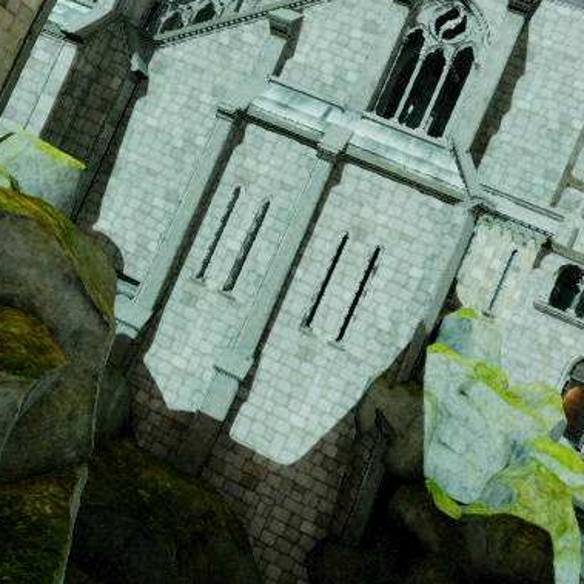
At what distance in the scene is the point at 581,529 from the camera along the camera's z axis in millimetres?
10265

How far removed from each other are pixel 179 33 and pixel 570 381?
1751cm

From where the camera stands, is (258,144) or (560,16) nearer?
(258,144)

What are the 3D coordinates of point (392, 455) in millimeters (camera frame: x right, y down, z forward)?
(2622, 4115, 13223)

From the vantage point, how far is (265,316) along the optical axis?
1357 centimetres

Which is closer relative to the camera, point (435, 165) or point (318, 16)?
point (435, 165)

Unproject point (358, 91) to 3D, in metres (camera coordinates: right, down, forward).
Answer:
(2.01, -6.02, 14.05)

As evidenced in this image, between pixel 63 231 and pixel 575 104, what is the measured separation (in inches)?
651

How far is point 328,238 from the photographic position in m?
13.8

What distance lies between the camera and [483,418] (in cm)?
1219

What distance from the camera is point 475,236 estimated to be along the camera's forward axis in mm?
16192

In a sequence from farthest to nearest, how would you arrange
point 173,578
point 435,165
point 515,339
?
point 515,339 → point 435,165 → point 173,578

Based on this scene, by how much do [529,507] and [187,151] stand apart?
13.0 metres

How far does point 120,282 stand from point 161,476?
5.87 meters

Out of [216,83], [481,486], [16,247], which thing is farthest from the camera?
[216,83]

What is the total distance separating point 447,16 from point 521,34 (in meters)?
2.75

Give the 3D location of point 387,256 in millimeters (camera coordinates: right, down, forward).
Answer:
(2680, -1035, 13545)

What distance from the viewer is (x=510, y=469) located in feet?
38.2

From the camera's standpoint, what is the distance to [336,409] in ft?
45.5

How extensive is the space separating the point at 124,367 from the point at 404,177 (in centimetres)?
934

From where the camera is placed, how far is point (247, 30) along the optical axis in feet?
49.0

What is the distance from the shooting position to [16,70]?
1218 centimetres

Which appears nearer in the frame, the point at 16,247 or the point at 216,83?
the point at 16,247
